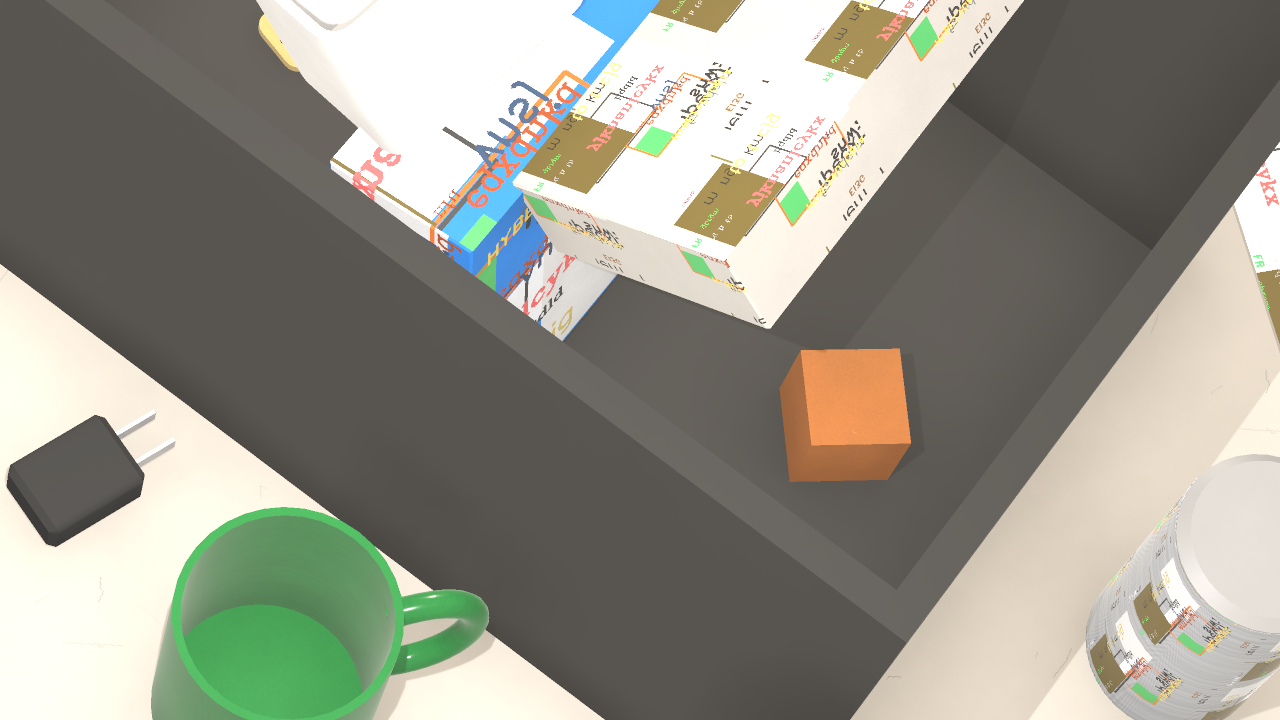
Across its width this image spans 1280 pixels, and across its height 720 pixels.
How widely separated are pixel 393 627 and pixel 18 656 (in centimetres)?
15.3

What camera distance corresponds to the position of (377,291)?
4.427ft

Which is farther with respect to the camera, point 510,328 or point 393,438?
point 393,438

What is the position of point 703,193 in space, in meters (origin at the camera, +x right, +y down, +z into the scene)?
(0.021, -0.054, 1.366)

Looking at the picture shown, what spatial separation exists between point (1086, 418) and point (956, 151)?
0.117 m

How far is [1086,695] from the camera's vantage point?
1.548 meters

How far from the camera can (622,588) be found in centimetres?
141.0

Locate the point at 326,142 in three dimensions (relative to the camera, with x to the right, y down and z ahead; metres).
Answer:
(-0.118, -0.082, 1.576)

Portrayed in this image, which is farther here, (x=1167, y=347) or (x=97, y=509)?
(x=1167, y=347)

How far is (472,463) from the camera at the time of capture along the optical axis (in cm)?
140.8

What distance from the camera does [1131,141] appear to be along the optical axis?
5.157 feet

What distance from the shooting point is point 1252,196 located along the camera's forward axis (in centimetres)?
243.0

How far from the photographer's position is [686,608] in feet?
4.560

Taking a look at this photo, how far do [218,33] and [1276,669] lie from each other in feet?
1.508

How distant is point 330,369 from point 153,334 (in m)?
0.102

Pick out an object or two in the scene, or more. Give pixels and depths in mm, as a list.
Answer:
- mug (296, 624): 1500 mm
- charger (80, 477): 1491 mm

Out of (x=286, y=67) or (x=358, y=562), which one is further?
(x=286, y=67)

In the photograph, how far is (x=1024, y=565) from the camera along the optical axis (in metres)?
1.564
